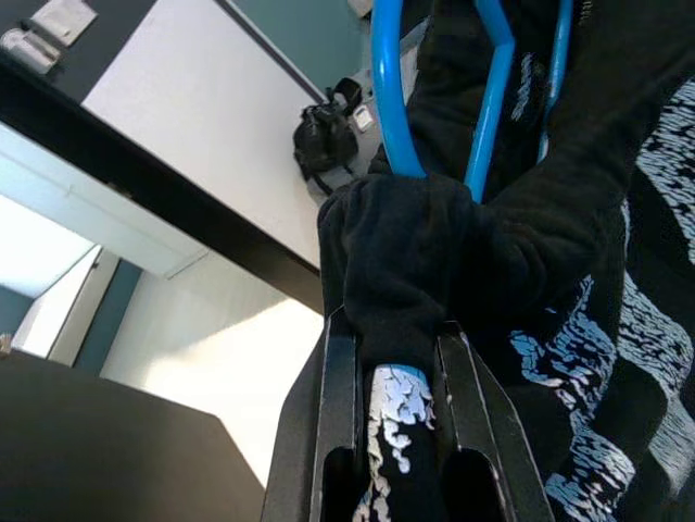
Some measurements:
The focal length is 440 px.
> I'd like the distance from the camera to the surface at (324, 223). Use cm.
10.0 cm
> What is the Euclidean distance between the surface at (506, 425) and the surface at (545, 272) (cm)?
5.3 cm
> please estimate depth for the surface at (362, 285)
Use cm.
8.3 cm
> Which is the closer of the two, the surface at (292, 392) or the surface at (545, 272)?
The surface at (292, 392)
